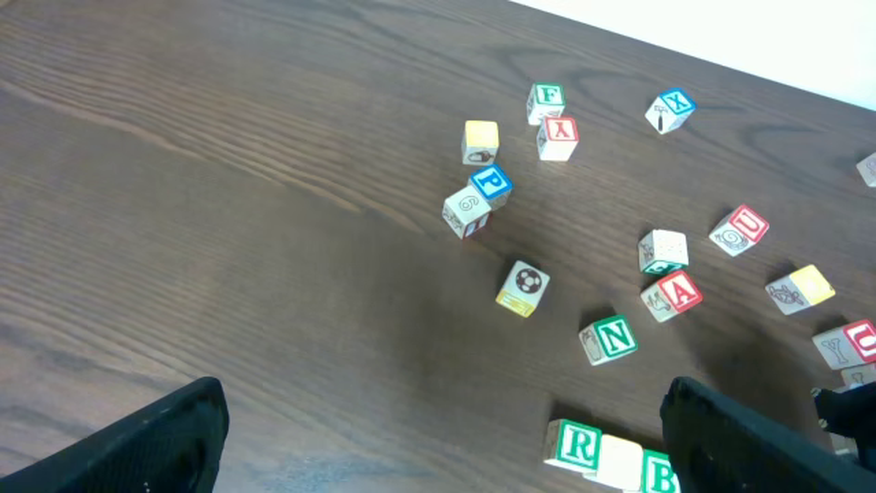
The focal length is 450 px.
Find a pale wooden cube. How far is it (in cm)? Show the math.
Pixel: (527, 281)
Edges: (512, 309), (534, 268)
Size in pixels = √((534 − 512)² + (309 − 268)²) = 47 px
Actual size ≈ 3.8 cm
Distance from the camera = focal length × actual size / size in pixels = 450 × 3.8 / 47 = 36.4 cm
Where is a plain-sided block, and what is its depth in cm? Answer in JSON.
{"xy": [661, 245], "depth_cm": 38.3}
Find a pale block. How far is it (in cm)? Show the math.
Pixel: (467, 207)
Edges: (448, 224), (484, 199)
Size in pixels = √((484 − 448)² + (224 − 199)²) = 44 px
Actual size ≈ 3.8 cm
Distance from the camera = focal length × actual size / size in pixels = 450 × 3.8 / 44 = 38.9 cm
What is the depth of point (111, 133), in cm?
41.7
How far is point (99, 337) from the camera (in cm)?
33.7
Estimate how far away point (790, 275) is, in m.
0.382
